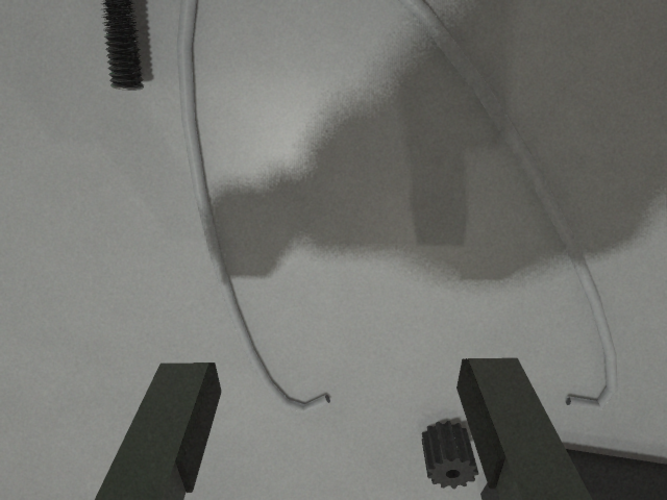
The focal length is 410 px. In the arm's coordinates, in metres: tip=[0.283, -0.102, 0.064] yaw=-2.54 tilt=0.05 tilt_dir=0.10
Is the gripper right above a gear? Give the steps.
Gear: pixel (448, 455)
Where the gripper would land: (342, 286)
Gap right in the image ≈ 0.042 m
Gap up in the image ≈ -0.069 m
Image right, in the arm's axes = (cos(yaw), sin(yaw)) = (cos(-2.54), sin(-2.54)) = (-0.824, -0.566)
Image up, in the arm's axes = (-sin(yaw), cos(yaw)) = (0.566, -0.824)
Move = gap right · image right + gap up · image up = 0.042 · (-0.824, -0.566) + (-0.069) · (0.566, -0.824) = (-0.074, 0.033) m
New position = tip + move = (0.283, -0.102) + (-0.074, 0.033) = (0.209, -0.069) m
Length of the move = √((-0.074)² + 0.033²) = 0.081 m
Lined up (within 0.02 m)? 0.081 ≥ 0.02, so no
